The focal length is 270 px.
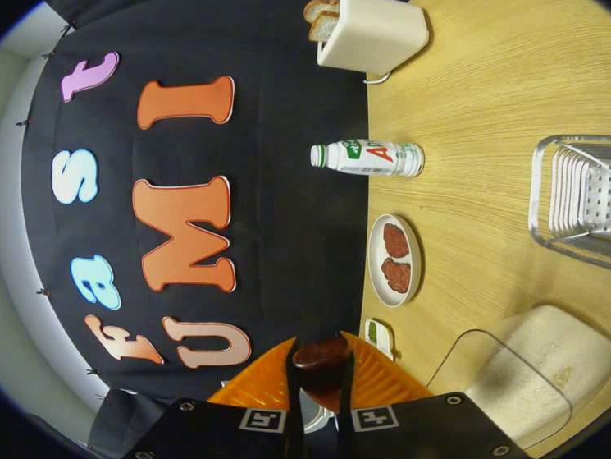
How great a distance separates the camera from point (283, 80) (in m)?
0.620

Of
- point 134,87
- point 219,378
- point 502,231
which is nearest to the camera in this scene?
point 502,231

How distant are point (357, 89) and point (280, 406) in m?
0.794

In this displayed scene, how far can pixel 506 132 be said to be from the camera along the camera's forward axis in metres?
0.194

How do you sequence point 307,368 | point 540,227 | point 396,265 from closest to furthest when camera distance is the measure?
point 307,368 < point 540,227 < point 396,265

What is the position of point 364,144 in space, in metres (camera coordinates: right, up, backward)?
(0.085, 0.140, -0.357)

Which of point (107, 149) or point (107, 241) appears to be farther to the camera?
point (107, 241)

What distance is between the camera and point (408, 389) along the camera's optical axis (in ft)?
0.255

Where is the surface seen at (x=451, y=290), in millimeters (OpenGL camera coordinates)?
(207, -101, -328)

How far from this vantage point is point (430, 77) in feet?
0.976

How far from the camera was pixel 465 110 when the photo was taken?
9.79 inches

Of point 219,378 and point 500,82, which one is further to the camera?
point 219,378

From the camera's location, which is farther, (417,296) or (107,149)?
(107,149)

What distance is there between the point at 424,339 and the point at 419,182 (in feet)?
1.026

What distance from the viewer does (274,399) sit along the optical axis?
0.258 feet

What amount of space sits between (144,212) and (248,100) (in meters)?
0.466

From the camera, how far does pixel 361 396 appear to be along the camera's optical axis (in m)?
0.077

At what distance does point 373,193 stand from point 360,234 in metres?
0.217

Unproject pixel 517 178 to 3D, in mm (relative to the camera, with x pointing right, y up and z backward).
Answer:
(208, 55, -194)

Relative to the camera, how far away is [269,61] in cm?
59.8

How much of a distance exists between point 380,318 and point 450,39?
2.202 ft

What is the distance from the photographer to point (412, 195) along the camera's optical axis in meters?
0.423

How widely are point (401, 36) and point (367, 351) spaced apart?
0.411 m
